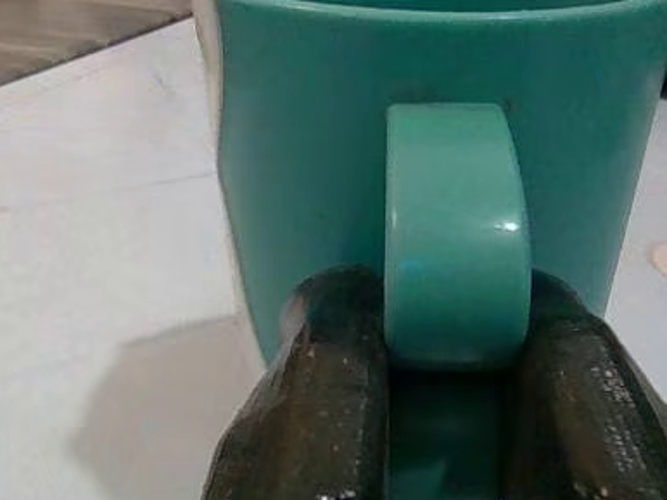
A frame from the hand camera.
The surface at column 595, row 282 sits 12.4 cm from the camera.
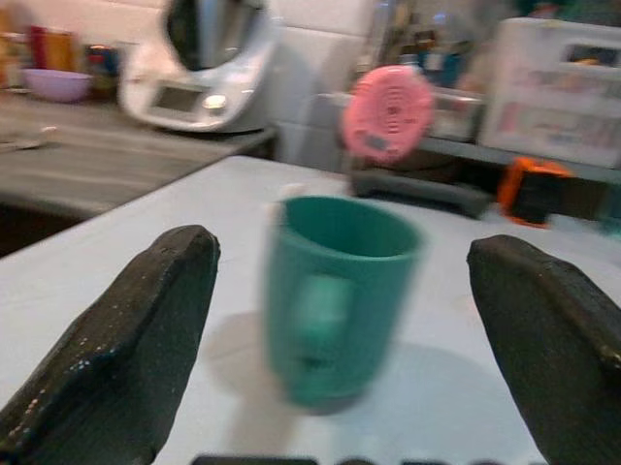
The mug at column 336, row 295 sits 16.2 cm from the camera.
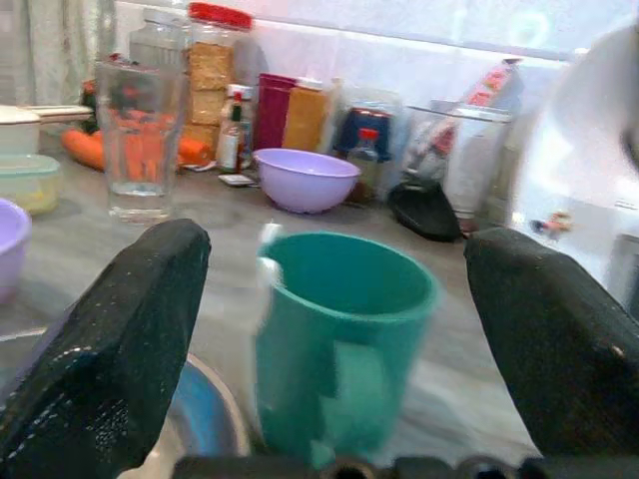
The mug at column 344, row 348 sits 14.6 cm from the camera.
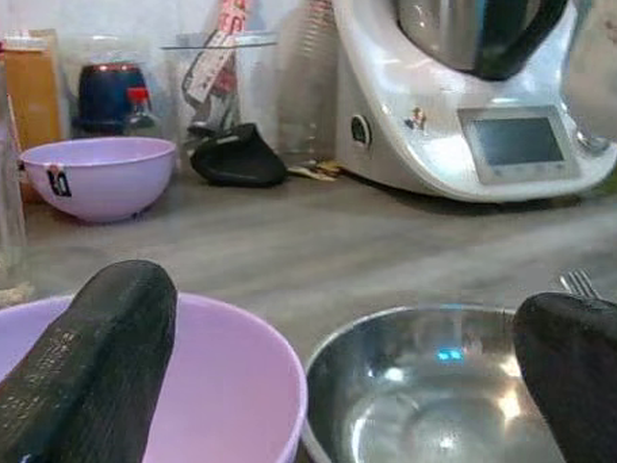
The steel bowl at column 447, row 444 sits 21.6 cm from the camera.
